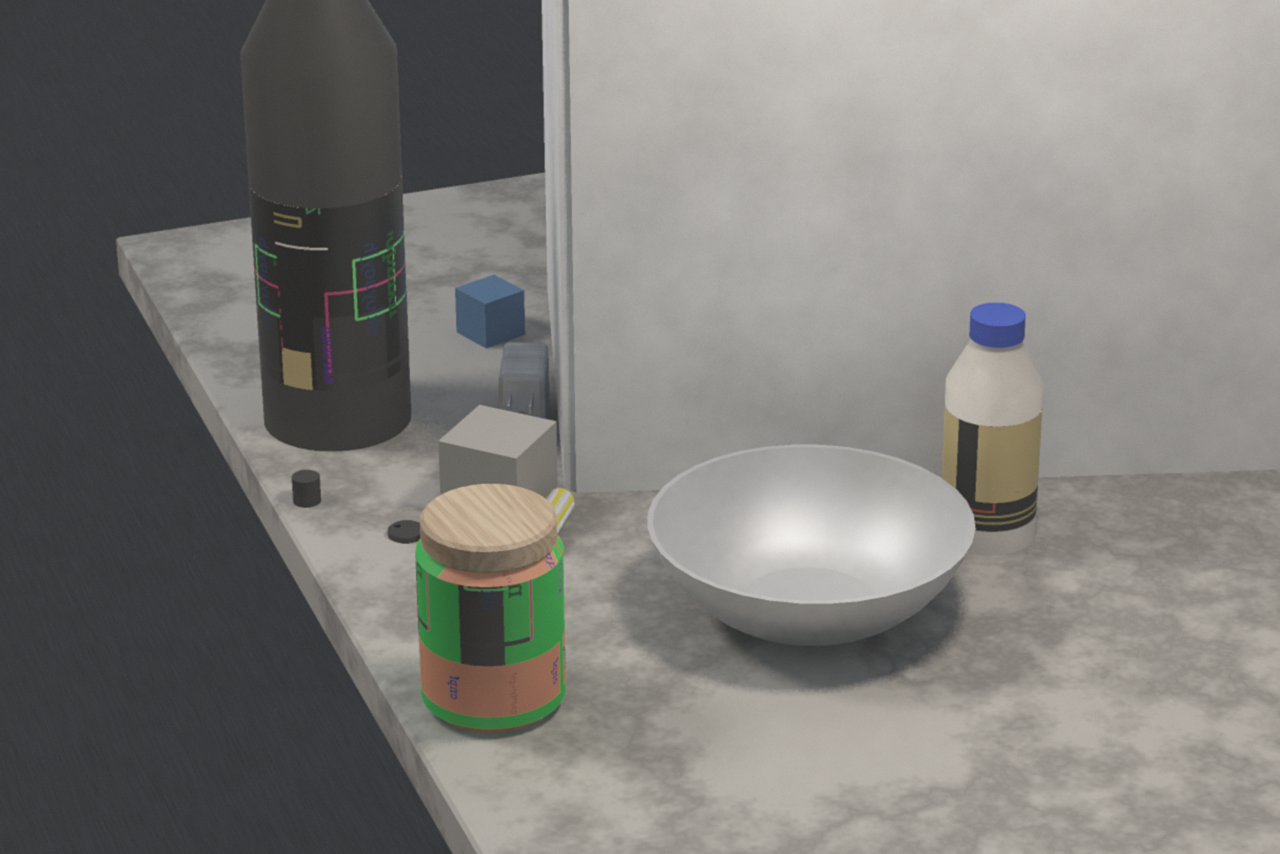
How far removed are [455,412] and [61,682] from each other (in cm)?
103.8

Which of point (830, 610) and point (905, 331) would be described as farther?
point (905, 331)

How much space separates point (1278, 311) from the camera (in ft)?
6.153

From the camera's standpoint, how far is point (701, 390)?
1.876 m

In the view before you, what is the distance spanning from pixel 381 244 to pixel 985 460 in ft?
1.211

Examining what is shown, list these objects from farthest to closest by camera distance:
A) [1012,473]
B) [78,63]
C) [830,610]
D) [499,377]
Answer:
[78,63], [499,377], [1012,473], [830,610]

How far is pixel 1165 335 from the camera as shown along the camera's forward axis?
187.8cm

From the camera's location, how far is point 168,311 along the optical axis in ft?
6.950

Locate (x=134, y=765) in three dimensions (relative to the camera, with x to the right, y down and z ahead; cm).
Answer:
(-42.5, 28.5, 280.3)

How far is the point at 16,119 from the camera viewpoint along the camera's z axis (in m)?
4.083

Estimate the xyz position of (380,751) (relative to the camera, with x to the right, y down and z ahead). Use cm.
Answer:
(-22.0, 27.5, 282.1)

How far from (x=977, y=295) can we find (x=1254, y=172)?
16.6 cm

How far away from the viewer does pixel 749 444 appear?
1.894 metres

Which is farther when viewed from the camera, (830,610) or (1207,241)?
(1207,241)

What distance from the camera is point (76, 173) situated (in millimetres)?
3932

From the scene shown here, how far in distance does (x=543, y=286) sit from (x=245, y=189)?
5.883ft

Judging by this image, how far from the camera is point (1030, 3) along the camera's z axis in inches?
70.14
